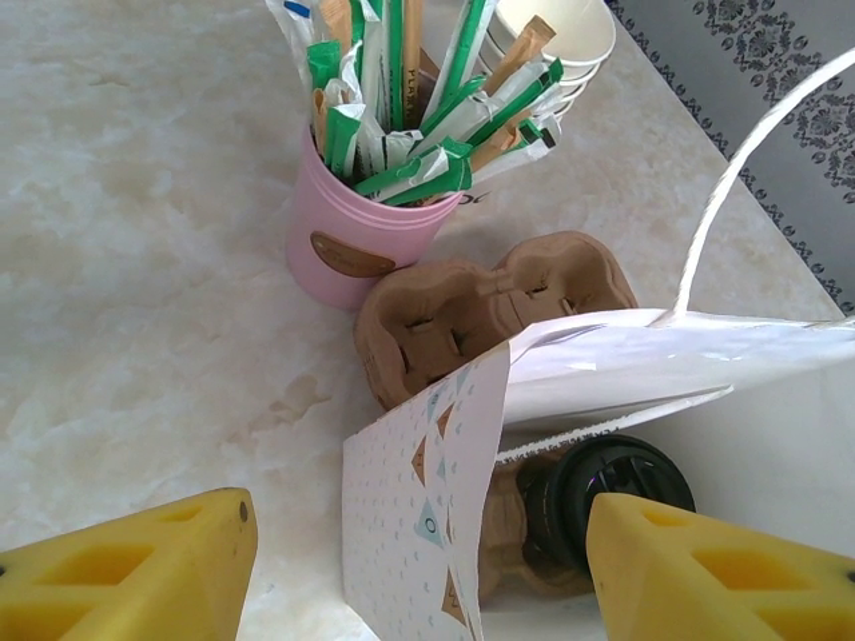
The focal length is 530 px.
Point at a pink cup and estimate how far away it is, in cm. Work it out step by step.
Position in the image: (353, 254)
Edges: (292, 207), (417, 259)
Apparent size = √((417 − 292)² + (259 − 207)²) = 135 px
Real size ≈ 9.1 cm
Depth = focal length × real size / apparent size = 530 × 9.1 / 135 = 35.7 cm
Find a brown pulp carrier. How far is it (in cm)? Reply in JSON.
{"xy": [454, 314], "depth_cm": 39.7}
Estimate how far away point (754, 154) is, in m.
0.68
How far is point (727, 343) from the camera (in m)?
0.21
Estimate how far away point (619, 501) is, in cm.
8.5
